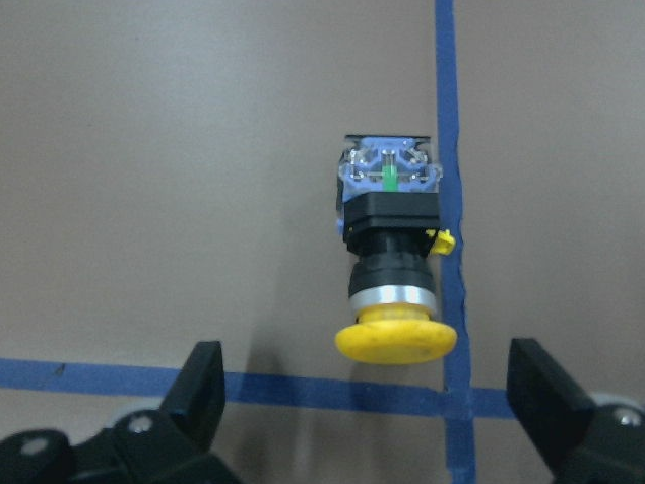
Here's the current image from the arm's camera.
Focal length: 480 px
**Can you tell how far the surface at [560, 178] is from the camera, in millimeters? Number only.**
203

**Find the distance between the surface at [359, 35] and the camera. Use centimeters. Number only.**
23.3

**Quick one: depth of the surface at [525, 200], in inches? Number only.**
7.8

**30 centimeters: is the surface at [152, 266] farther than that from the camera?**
no

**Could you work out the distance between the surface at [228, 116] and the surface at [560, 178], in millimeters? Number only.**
148

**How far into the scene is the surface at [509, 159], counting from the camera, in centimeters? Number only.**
20.6

